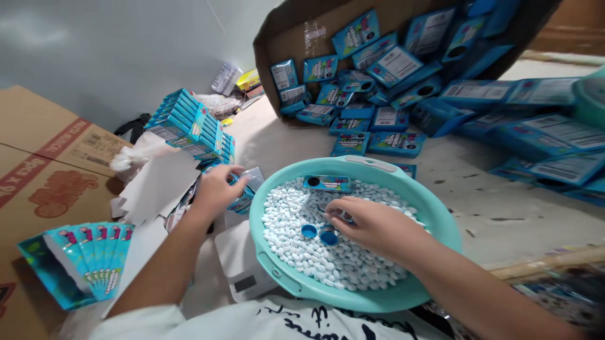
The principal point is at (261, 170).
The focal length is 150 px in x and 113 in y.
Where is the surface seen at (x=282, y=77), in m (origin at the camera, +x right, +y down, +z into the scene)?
(0.071, -0.416, 0.508)

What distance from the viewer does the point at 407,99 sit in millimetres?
370

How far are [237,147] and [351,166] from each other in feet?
1.502

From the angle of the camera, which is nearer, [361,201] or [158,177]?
[361,201]

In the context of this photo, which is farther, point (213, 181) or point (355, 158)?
point (355, 158)

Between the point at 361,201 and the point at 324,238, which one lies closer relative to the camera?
the point at 361,201

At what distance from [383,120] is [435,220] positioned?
0.350 metres

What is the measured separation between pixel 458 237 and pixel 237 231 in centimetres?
38.3

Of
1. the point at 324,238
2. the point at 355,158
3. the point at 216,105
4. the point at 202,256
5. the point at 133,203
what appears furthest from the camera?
the point at 216,105

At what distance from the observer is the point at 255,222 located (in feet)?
1.031

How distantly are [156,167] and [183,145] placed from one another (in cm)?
18.8

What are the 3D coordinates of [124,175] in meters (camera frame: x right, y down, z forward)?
(-0.532, 0.026, 0.584)

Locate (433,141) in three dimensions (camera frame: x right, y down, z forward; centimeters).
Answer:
(41.9, -9.4, 36.6)

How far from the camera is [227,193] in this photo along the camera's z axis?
27.8cm

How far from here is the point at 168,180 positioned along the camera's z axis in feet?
1.673

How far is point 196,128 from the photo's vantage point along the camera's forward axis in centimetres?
42.6

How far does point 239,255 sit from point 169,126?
439 mm

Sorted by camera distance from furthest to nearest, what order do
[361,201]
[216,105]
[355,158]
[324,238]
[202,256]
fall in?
[216,105] > [202,256] > [355,158] > [324,238] > [361,201]

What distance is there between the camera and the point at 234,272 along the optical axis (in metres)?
0.334

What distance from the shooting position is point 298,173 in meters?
0.355

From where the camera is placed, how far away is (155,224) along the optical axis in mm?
449

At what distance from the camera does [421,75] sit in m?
0.377

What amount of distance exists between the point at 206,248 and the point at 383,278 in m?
0.402
